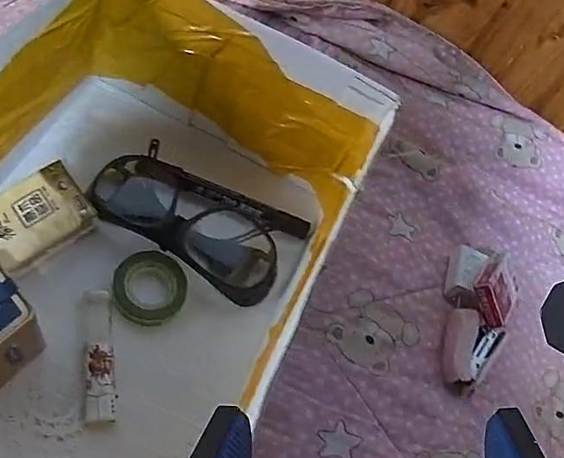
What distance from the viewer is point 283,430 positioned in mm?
315

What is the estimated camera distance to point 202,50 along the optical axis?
0.354 meters

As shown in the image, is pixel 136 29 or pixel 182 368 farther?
pixel 136 29

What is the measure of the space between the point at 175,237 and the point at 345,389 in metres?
0.150

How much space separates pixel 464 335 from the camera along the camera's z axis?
36.4 centimetres

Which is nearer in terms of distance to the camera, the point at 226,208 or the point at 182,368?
the point at 182,368

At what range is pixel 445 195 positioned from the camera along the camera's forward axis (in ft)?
1.482

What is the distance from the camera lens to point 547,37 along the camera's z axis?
45.0 centimetres

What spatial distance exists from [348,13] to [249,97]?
18.4 centimetres

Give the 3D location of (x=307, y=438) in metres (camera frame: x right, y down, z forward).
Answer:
(0.013, 0.131, 0.317)

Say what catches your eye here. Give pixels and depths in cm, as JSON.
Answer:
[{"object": "pink stapler", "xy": [469, 356], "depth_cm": 35.7}, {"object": "red-and-white carton", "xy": [485, 287], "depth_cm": 36.5}, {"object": "small tube", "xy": [100, 365], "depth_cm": 29.7}, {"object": "box", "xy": [214, 368], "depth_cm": 32.5}, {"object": "green tape roll", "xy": [150, 287], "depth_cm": 33.9}, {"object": "tan packet", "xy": [33, 217], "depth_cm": 31.4}]

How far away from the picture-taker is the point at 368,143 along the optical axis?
35.2 centimetres

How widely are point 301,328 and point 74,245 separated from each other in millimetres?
165

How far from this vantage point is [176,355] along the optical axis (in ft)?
1.060

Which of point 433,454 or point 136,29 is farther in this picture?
point 136,29

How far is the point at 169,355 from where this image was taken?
1.055 feet

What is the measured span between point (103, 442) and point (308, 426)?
0.129m

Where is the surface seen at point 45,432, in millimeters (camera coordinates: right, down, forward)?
(-142, 113, 275)
